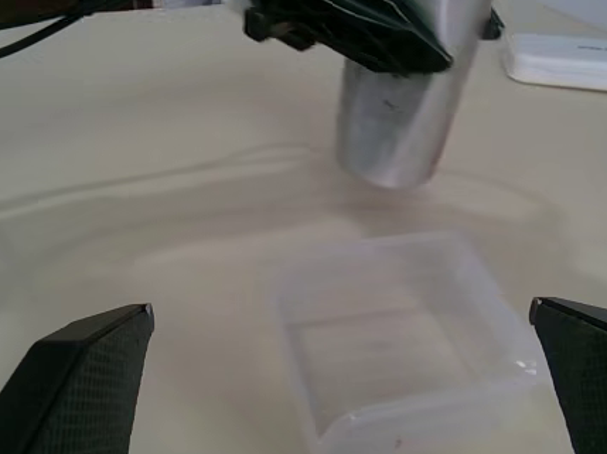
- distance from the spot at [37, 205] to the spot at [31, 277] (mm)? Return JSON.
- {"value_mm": 76}
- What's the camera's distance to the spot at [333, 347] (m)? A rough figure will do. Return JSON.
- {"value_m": 0.30}
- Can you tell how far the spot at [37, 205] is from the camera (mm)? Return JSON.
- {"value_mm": 386}
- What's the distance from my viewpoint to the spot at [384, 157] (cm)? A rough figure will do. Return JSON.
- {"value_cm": 31}
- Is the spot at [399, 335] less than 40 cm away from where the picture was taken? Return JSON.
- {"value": true}
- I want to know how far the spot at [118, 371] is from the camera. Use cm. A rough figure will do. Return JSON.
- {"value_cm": 8}
